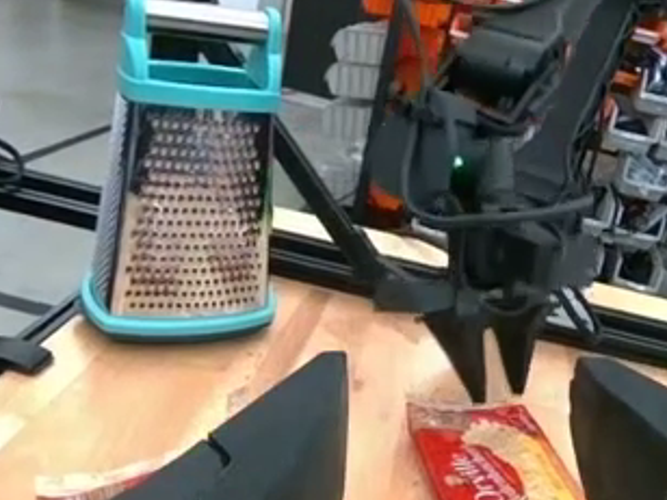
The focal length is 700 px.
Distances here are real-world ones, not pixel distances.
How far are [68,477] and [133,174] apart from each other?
0.720 ft

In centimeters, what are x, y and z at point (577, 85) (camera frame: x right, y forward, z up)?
(21.8, 60.9, 14.7)

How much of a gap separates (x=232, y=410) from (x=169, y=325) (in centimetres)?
9.3

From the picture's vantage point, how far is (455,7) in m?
2.264

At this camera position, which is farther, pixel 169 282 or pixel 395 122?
pixel 169 282

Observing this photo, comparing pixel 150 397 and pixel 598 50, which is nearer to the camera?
pixel 150 397

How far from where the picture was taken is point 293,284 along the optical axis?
70.0 cm

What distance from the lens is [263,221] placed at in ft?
1.908

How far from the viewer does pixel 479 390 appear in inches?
20.47

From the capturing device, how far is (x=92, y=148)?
3209 mm

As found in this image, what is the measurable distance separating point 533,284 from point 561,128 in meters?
0.190

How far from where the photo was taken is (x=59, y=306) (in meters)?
0.595

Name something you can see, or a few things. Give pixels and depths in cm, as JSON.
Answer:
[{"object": "packet", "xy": [512, 494], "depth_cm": 45.6}, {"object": "teal handle", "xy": [200, 91], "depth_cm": 51.1}]

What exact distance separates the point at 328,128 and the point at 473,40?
93.91 inches

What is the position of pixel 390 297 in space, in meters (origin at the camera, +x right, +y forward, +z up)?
(0.041, 0.489, -0.033)

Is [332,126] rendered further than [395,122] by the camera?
Yes

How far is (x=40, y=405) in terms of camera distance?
476 millimetres

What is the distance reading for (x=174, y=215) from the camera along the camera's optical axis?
1.796ft
